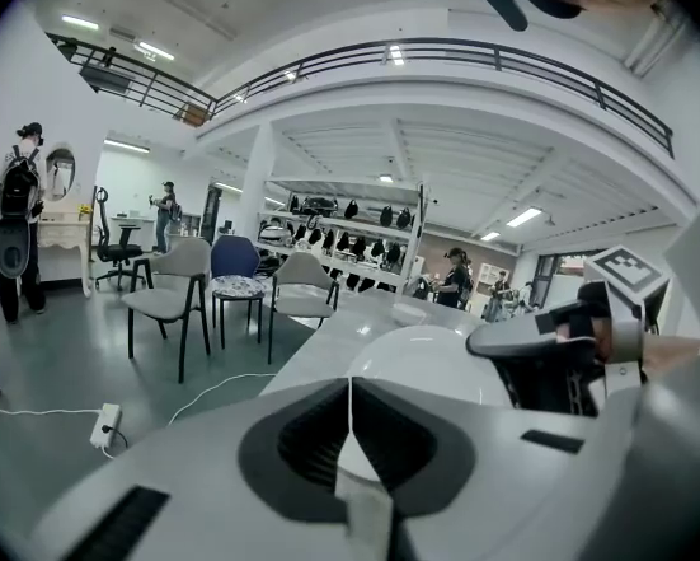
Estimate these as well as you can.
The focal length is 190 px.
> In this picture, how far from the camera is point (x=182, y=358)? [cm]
~80.3 centimetres
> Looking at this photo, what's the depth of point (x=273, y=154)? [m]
~2.218 metres
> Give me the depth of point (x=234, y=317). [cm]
~181.1 centimetres
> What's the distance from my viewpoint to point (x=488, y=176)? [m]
~2.454 metres
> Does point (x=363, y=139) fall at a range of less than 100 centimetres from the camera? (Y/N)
N
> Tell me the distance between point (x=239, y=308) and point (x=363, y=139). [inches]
~116.0 inches
